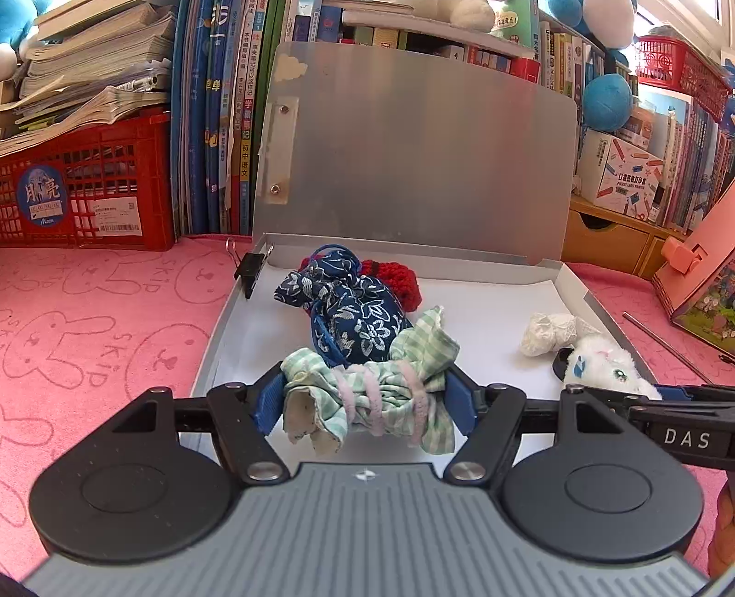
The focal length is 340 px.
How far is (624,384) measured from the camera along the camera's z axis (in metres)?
0.155

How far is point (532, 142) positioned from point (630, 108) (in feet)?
0.595

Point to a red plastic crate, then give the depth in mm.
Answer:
[87,198], 265 mm

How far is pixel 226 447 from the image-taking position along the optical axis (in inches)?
2.62

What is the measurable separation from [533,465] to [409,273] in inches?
7.45

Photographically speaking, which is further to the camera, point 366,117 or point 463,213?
point 463,213

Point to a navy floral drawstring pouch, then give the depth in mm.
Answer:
[348,312], 175 mm

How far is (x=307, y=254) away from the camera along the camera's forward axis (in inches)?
11.66

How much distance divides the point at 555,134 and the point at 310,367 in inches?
13.20

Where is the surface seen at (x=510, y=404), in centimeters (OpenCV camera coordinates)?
(4.1, 3.3, 9.0)

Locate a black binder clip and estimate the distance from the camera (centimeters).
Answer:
[247, 271], 23.3 centimeters

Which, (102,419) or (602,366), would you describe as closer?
(102,419)

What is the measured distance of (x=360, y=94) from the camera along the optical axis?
28.0 cm

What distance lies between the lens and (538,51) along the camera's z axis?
0.289 m

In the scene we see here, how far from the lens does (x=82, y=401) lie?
0.485 feet

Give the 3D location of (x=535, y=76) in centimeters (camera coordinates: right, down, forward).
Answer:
(17.4, -21.9, 27.3)

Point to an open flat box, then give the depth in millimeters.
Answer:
[238,322], 214 millimeters

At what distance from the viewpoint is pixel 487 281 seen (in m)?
0.320

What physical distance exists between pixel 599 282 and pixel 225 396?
0.452 meters

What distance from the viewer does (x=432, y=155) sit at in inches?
11.86

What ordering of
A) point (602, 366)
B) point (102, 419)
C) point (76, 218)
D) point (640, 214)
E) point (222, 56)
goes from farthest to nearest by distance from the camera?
1. point (640, 214)
2. point (76, 218)
3. point (222, 56)
4. point (602, 366)
5. point (102, 419)
